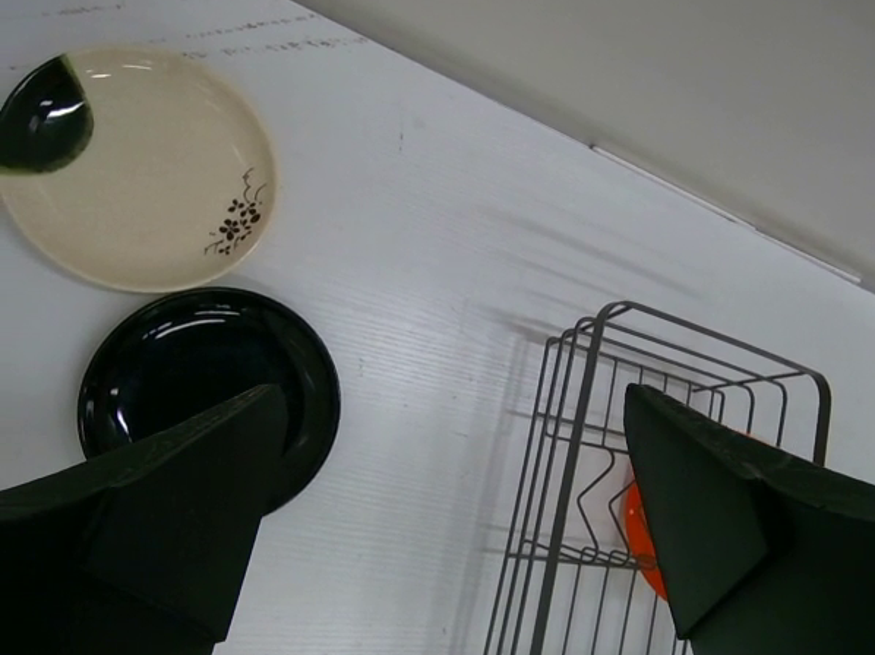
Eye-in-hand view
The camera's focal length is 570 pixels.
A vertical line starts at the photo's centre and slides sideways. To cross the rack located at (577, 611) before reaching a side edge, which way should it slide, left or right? Right.
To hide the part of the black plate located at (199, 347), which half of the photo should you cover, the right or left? Left.
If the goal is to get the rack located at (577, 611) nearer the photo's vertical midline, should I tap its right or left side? Right.
